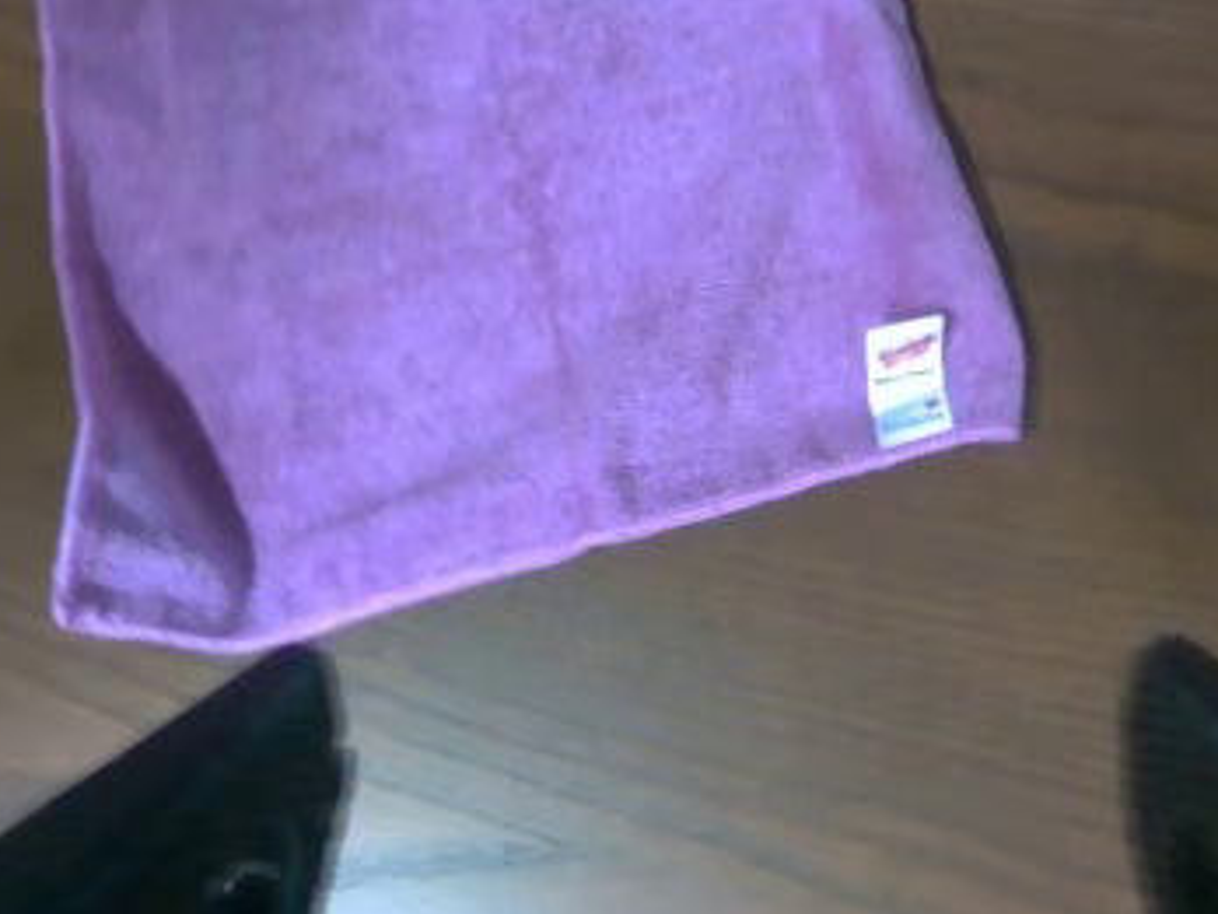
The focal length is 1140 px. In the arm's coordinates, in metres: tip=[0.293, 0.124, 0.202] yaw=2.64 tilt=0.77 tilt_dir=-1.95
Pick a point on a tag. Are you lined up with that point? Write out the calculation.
Tag: at (911, 407)
Going straight down, the gripper lands at: (815, 714)
Offset right in the picture: about 0.028 m
Offset up in the picture: about 0.080 m
Picture right, in the arm's axes = (cos(yaw), sin(yaw)) = (cos(2.64), sin(2.64)) = (-0.877, 0.481)
Picture up, in the arm's axes = (-sin(yaw), cos(yaw)) = (-0.481, -0.877)
Move = offset right * picture right + offset up * picture up = 0.028 * (-0.877, 0.481) + 0.080 * (-0.481, -0.877) = (-0.063, -0.057) m
Target = tip + move = (0.293, 0.124) + (-0.063, -0.057) = (0.230, 0.067) m
Length of the move = sqrt((-0.063)^2 + (-0.057)^2) = 0.085 m
Lined up (within 0.02 m)? 0.085 >= 0.02, so no
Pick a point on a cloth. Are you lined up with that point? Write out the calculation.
Cloth: at (505, 180)
Going straight down, the gripper lands at: (815, 714)
Offset right in the picture: about -0.091 m
Offset up in the picture: about 0.152 m
Picture right, in the arm's axes = (cos(yaw), sin(yaw)) = (cos(2.64), sin(2.64)) = (-0.877, 0.481)
Picture up, in the arm's axes = (-sin(yaw), cos(yaw)) = (-0.481, -0.877)
Move = offset right * picture right + offset up * picture up = -0.091 * (-0.877, 0.481) + 0.152 * (-0.481, -0.877) = (0.007, -0.177) m
Target = tip + move = (0.293, 0.124) + (0.007, -0.177) = (0.300, -0.053) m
Length of the move = sqrt(0.007^2 + (-0.177)^2) = 0.177 m
Lined up (within 0.02 m)? 0.177 >= 0.02, so no
